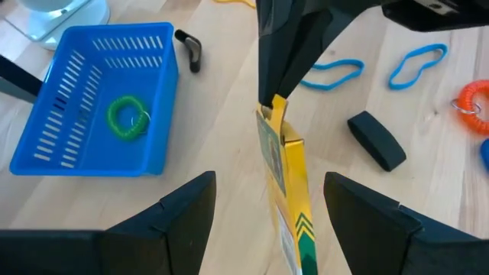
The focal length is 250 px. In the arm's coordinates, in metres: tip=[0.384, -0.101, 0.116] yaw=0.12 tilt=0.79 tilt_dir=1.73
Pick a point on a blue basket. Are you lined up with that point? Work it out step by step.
Blue basket: at (114, 61)
Where the gripper would land if it went straight down: (264, 219)
Gap right in the picture ≈ -0.164 m
Gap up in the picture ≈ 0.170 m
Picture right, in the arm's axes = (cos(yaw), sin(yaw)) = (cos(0.12), sin(0.12)) = (0.993, 0.120)
Picture up, in the arm's axes = (-sin(yaw), cos(yaw)) = (-0.120, 0.993)
Move = gap right × picture right + gap up × picture up = -0.164 × (0.993, 0.120) + 0.170 × (-0.120, 0.993) = (-0.183, 0.149) m
New position = tip + move = (0.384, -0.101) + (-0.183, 0.149) = (0.201, 0.048) m
Distance to move = √((-0.183)² + 0.149²) = 0.236 m
Lined up (within 0.02 m)? 0.236 ≥ 0.02, so no
